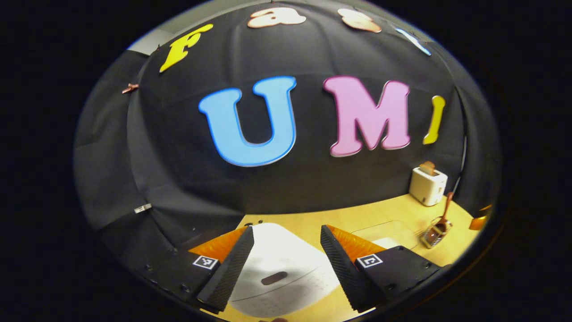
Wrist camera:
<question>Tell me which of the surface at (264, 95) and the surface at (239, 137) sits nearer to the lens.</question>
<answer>surface at (264, 95)</answer>
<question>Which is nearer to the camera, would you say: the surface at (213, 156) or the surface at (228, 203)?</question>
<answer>surface at (213, 156)</answer>
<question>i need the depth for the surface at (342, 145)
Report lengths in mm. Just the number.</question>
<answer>449</answer>
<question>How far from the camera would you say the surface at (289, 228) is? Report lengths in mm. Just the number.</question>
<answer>566</answer>
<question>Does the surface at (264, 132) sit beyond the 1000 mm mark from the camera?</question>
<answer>no</answer>
